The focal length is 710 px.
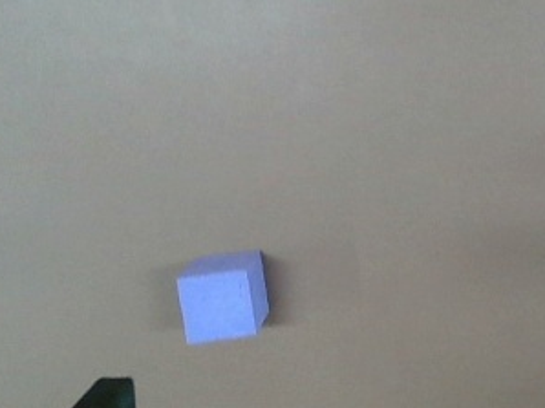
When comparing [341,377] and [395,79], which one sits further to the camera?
[341,377]

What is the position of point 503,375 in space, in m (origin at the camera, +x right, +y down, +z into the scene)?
(0.218, 0.163, 0.655)

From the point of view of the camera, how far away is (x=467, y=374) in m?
0.661

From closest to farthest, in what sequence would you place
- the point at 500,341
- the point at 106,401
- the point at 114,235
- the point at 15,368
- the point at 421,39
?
the point at 106,401 → the point at 421,39 → the point at 500,341 → the point at 114,235 → the point at 15,368

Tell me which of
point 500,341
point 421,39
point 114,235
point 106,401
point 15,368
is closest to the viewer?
point 106,401

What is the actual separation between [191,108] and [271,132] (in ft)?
0.249

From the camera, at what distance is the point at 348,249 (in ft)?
2.155

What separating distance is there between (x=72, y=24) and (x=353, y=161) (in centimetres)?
28.0

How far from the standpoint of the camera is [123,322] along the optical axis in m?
0.711

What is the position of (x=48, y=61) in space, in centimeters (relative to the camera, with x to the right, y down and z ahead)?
(-19.9, -13.0, 67.1)

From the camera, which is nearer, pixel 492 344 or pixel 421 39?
pixel 421 39

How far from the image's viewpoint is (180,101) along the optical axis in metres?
0.657

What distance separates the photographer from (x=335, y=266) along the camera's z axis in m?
0.662

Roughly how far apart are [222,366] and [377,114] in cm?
28.3

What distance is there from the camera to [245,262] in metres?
0.647

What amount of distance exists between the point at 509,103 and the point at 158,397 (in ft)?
1.425

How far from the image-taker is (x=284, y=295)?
0.677m

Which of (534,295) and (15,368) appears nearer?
(534,295)

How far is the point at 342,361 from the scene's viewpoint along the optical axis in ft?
2.233

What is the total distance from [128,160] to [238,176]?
4.01 inches

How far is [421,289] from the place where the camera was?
2.140 feet

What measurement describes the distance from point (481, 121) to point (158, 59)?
0.969 ft

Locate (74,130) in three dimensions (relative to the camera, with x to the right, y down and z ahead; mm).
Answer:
(-178, -68, 680)
